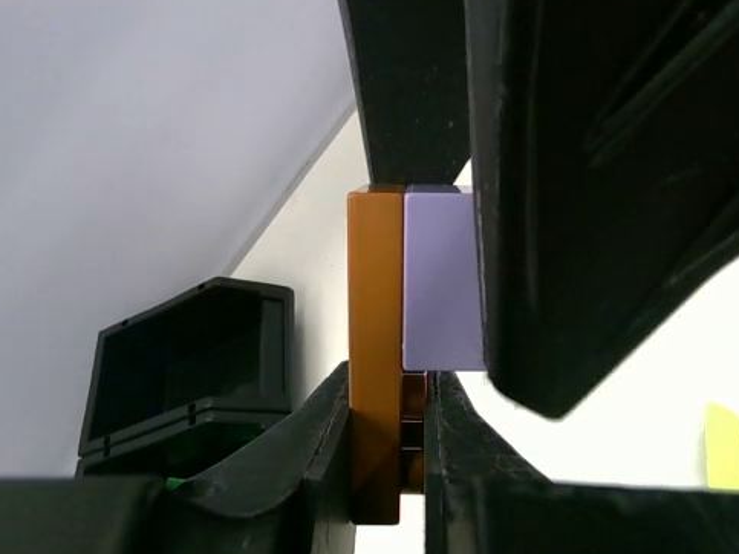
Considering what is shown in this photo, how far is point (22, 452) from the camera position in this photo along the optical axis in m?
0.581

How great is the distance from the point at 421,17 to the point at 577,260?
8.4cm

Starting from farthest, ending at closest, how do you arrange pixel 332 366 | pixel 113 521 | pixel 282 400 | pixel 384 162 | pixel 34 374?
pixel 34 374 > pixel 332 366 > pixel 282 400 > pixel 384 162 > pixel 113 521

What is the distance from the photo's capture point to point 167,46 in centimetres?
53.8

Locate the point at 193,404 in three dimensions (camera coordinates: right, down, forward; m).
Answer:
(-0.130, 0.095, 0.449)

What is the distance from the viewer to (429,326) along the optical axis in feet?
0.334

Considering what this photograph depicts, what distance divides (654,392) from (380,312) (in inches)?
12.49

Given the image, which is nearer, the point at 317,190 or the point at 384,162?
the point at 384,162

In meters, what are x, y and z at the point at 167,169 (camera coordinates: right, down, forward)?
(-0.188, -0.100, 0.577)

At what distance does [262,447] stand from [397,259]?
37 mm

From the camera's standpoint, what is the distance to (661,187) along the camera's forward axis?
6.0 centimetres

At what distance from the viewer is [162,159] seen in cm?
57.1

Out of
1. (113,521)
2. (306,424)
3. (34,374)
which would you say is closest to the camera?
(113,521)

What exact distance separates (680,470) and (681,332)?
8.8 centimetres

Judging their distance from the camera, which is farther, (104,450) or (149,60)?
(149,60)

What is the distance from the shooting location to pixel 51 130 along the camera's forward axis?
503 mm

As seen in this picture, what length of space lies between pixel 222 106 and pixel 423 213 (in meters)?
0.535

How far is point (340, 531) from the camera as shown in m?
0.100

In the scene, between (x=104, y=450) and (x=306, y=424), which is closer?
(x=306, y=424)

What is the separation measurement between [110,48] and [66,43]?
3.3 cm

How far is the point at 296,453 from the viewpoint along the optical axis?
8.8cm

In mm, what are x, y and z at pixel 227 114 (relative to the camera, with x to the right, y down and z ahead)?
(-136, -157, 596)

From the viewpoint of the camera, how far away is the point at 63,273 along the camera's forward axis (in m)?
0.549
